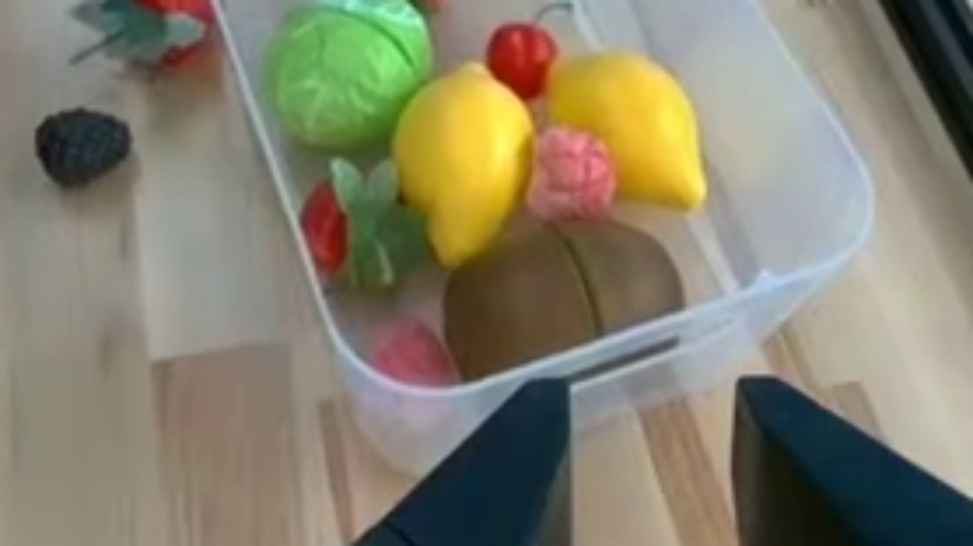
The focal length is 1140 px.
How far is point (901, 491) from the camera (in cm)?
7.9
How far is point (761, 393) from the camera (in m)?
0.10
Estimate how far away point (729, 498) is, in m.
0.32
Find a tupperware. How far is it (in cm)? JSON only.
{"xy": [733, 71], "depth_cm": 34.9}
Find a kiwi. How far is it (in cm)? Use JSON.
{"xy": [558, 292], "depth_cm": 30.1}
